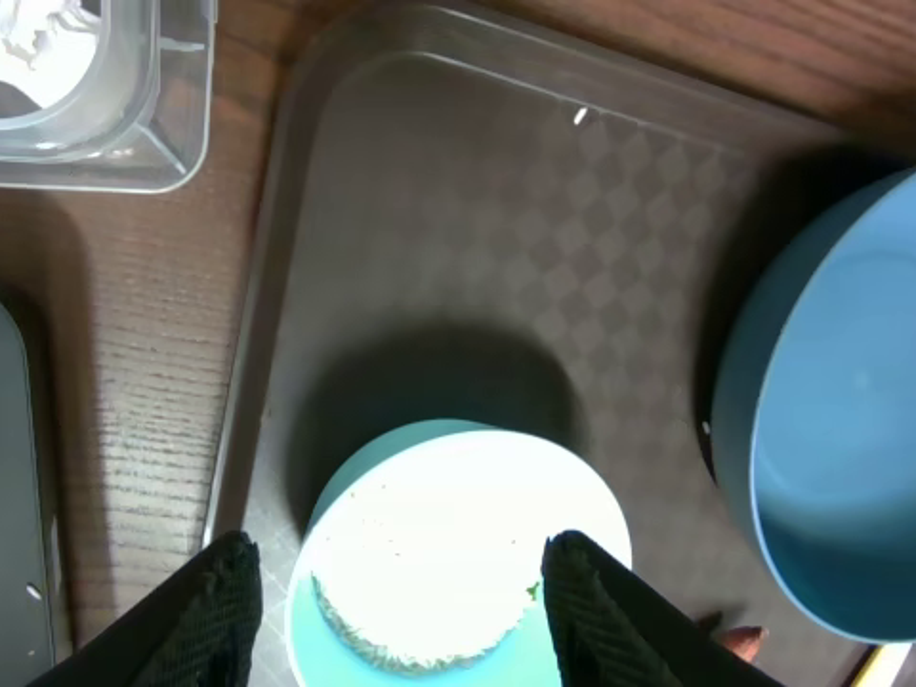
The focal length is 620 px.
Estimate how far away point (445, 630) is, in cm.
24.6
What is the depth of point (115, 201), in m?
0.20
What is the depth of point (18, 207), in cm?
19.3
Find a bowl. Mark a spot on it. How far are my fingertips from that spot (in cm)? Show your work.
Where the fingertips would meet: pixel (391, 564), depth ≈ 9.5 cm
Bowl: pixel (857, 409), depth ≈ 28.7 cm
Forward = object depth − fingertip depth = 28.7 − 9.5 = 19.2 cm
Right of the fingertips ≈ 21.6 cm
Down from the fingertips ≈ -0.3 cm
Total distance = √(forward² + right² + down²) = √(19.2² + 21.6² + (-0.3)²) = 28.9 cm
